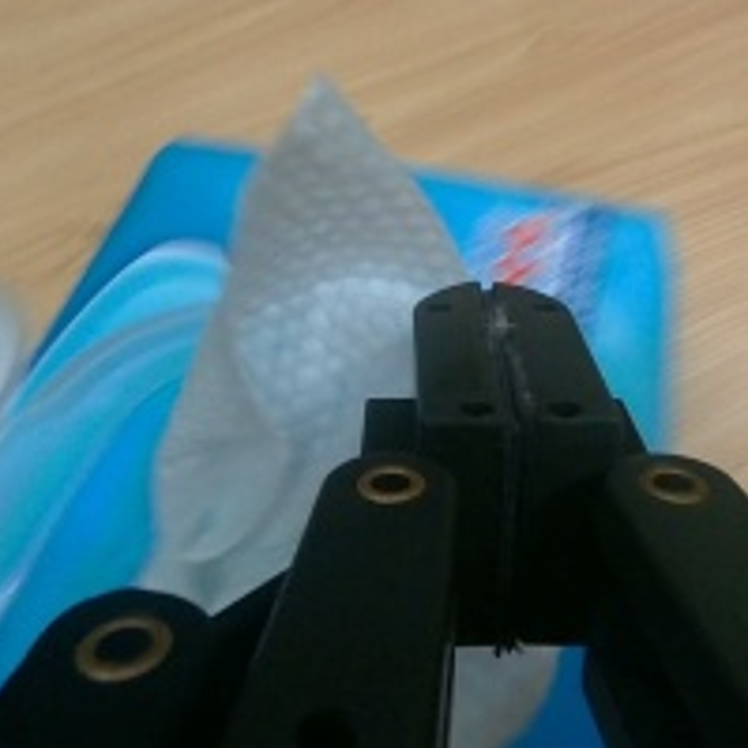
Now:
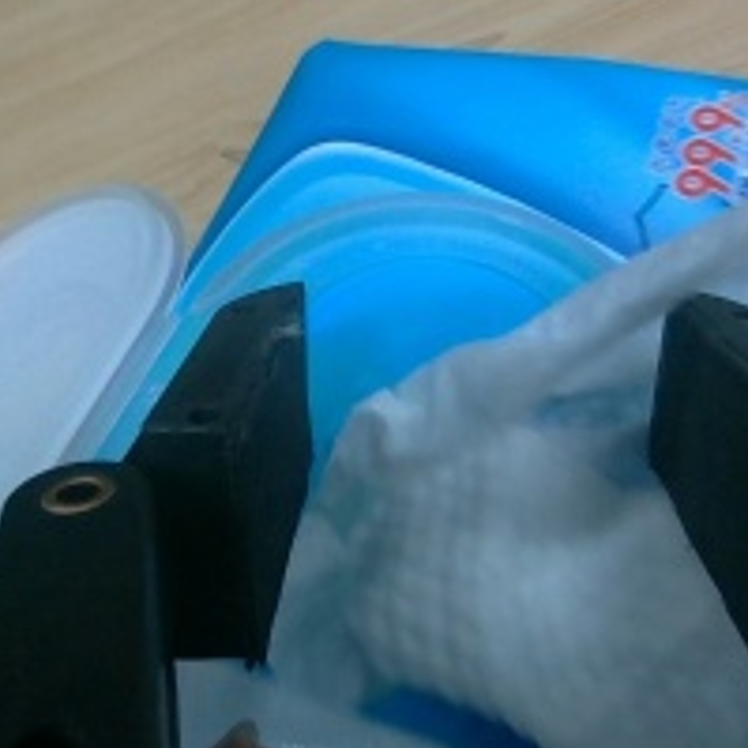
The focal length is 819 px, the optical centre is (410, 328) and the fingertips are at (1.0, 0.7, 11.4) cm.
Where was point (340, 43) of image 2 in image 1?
[193, 143]
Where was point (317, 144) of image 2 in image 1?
[162, 244]
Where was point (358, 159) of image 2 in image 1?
[197, 263]
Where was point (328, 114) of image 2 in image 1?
[175, 214]
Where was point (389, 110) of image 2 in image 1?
[229, 215]
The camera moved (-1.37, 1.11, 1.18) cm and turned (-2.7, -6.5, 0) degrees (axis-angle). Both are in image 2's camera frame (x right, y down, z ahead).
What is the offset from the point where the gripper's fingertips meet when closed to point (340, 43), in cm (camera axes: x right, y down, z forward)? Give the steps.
In image 1: (193, 143)
Lens distortion: small
With the camera's turn undone = (193, 143) rotated by (2.7, 6.5, 0) degrees = (288, 107)
Shift in y = 107 - 43 = 64 px
Pixels from centre = 107 - 328 = -221 px
Depth = (focal length * move down - pixels from centre * move ahead) / shift = (819 * 1.11 - (-221) * 1.18) / 64 = (909.09 - (-260.78)) / 64 = 1169.87 / 64 = 18.3 cm
Right of the camera = (x - centre x) * depth / focal length = (340 - 410) * 18.3 / 819 = -1.6 cm
Down from the camera = (y - centre y) * depth / focal length = (43 - 328) * 18.3 / 819 = -6.4 cm
Offset = (right, down, depth) - fingertips = (-1.6, -6.4, 18.3) - (1.0, 0.7, 11.4) = (-2.6, -7.1, 6.9) cm
Would the fingertips close on that exact spot? no
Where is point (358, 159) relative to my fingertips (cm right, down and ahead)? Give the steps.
In image 1: (197, 263)
Lens distortion: small
With the camera's turn undone = (197, 263) rotated by (2.7, 6.5, 0) degrees = (293, 226)
Shift in y = 226 - 159 = 67 px
Pixels from centre = 226 - 328 = -102 px
Depth = (focal length * move down - pixels from centre * move ahead) / shift = (819 * 1.11 - (-102) * 1.18) / 67 = (909.09 - (-120.36)) / 67 = 1029.45 / 67 = 15.4 cm
Right of the camera = (x - centre x) * depth / focal length = (358 - 410) * 15.4 / 819 = -1.0 cm
Down from the camera = (y - centre y) * depth / focal length = (159 - 328) * 15.4 / 819 = -3.2 cm
Offset = (right, down, depth) - fingertips = (-1.0, -3.2, 15.4) - (1.0, 0.7, 11.4) = (-2.0, -3.9, 4.0) cm
Would the fingertips close on that exact spot? no
